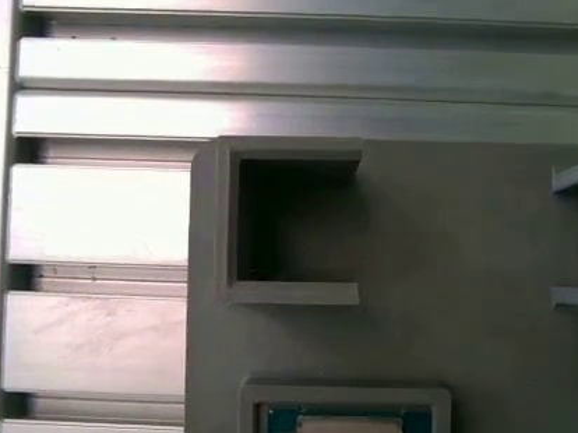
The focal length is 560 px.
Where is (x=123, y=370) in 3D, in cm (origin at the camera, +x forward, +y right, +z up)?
(16.8, -5.1, -4.8)

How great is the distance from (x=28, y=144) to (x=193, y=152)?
53 mm

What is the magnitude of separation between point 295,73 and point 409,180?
4.9 cm

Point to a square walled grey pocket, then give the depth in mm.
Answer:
[289, 219], 165 mm

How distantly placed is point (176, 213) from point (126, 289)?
0.029 metres

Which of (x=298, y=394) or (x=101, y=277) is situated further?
(x=101, y=277)

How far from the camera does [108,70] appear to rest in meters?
0.179

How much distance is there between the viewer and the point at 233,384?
158 millimetres

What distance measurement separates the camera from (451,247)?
0.532ft

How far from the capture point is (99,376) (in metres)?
0.169

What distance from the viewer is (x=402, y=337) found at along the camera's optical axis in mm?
160

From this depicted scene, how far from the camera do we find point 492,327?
6.27 inches

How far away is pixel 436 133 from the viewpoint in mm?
173

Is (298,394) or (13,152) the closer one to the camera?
(298,394)

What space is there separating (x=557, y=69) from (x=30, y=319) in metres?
0.182

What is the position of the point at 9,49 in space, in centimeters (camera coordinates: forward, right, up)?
(17.9, -8.8, 5.2)

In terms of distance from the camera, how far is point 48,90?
0.587 ft
